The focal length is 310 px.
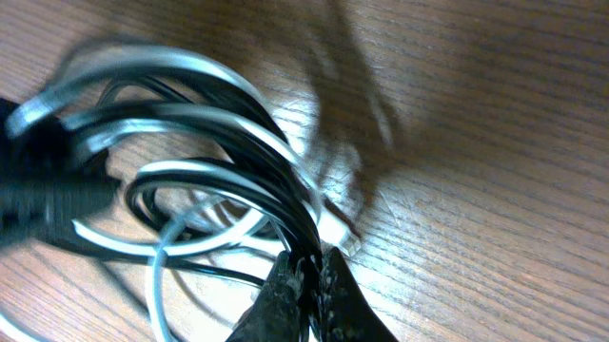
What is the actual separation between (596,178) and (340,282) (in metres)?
0.09

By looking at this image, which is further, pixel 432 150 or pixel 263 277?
pixel 263 277

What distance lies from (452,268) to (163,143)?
0.434ft

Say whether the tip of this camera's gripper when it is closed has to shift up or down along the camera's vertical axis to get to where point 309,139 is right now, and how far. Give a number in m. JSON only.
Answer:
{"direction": "up", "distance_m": 0.047}

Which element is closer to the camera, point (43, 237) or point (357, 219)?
point (43, 237)

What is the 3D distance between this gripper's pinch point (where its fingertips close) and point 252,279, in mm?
63

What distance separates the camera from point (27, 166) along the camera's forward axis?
6.8 centimetres

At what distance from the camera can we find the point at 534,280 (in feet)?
0.36

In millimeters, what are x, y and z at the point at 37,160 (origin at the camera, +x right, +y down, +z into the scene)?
(-61, -2, 70)

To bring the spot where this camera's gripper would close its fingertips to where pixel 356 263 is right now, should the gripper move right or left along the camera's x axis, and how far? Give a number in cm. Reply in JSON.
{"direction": "right", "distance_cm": 2.3}

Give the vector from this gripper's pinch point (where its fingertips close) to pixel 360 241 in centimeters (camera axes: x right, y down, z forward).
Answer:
(2.4, -0.5, 3.1)

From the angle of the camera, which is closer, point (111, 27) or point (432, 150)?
point (432, 150)

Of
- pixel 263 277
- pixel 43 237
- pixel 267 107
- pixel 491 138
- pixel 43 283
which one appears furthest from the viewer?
pixel 43 283

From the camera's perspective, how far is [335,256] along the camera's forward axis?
3.50 inches

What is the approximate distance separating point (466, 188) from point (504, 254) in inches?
1.12

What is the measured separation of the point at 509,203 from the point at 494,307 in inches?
1.70

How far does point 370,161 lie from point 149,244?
0.12 meters

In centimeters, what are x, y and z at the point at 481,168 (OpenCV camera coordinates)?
(6.0, 0.0, 10.3)

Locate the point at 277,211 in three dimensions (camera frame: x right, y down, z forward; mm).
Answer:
(-8, 13, 97)

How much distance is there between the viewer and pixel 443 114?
10.1 cm

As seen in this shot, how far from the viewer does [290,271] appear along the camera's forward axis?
0.08 metres

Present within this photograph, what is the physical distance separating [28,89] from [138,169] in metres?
0.07

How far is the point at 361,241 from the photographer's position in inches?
4.94

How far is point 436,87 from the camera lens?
100 millimetres

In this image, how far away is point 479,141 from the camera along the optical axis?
0.10 m

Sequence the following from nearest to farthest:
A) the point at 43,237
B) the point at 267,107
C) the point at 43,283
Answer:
1. the point at 43,237
2. the point at 267,107
3. the point at 43,283

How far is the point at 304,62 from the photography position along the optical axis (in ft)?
0.36
